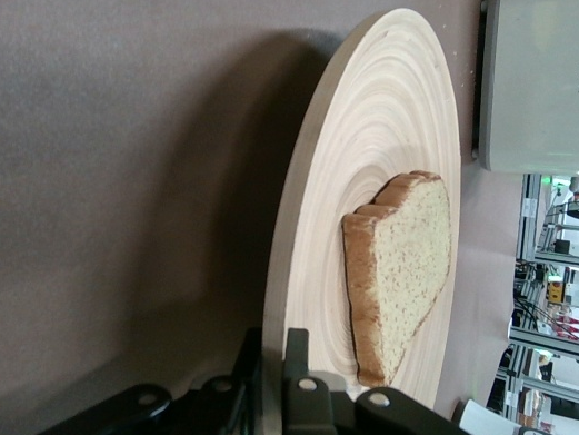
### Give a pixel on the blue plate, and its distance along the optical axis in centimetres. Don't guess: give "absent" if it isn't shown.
absent

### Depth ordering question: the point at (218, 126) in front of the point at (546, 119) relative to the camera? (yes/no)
yes

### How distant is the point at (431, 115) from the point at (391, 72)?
7.9 cm

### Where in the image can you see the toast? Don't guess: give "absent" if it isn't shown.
(400, 269)

